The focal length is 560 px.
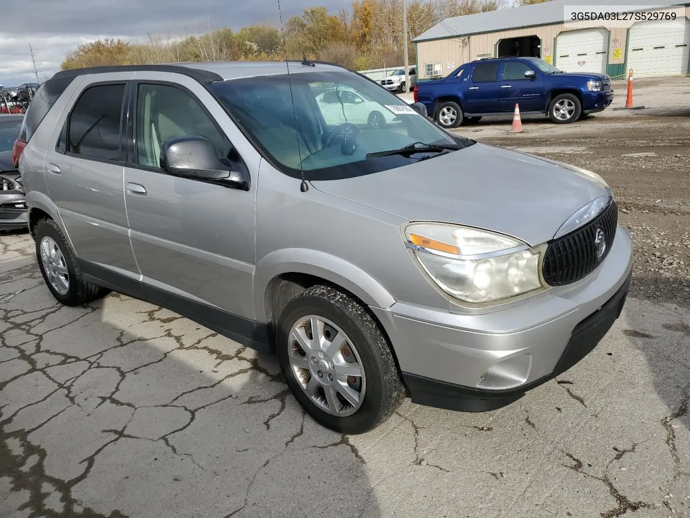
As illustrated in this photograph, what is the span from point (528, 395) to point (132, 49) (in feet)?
155

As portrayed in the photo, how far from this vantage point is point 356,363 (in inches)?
103

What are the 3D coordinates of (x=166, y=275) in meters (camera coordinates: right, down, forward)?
(-1.14, 0.10, 3.55)

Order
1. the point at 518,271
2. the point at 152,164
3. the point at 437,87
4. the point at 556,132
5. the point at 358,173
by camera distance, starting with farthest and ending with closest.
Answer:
1. the point at 437,87
2. the point at 556,132
3. the point at 152,164
4. the point at 358,173
5. the point at 518,271

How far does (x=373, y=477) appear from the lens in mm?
2551

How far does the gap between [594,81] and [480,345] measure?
13506 millimetres

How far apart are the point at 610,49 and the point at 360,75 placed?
99.0 feet

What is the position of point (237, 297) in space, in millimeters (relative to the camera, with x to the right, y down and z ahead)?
(-603, 216, 3119)

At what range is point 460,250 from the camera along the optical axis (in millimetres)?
2273

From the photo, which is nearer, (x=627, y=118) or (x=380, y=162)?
(x=380, y=162)

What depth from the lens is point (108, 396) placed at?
3402mm

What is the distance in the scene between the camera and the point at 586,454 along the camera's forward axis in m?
2.57

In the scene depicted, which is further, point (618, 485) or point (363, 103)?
point (363, 103)

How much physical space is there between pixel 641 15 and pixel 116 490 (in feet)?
108

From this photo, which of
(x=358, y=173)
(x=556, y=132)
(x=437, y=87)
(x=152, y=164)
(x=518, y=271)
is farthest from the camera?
(x=437, y=87)

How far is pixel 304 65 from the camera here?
12.8 feet

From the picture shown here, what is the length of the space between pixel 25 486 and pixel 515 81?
47.2ft

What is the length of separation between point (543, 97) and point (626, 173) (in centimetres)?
706

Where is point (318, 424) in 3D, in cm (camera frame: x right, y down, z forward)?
(-14, 88, 296)

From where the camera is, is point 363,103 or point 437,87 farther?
point 437,87

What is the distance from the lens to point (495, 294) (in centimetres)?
228

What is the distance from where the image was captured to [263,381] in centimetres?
342

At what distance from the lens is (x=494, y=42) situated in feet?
107
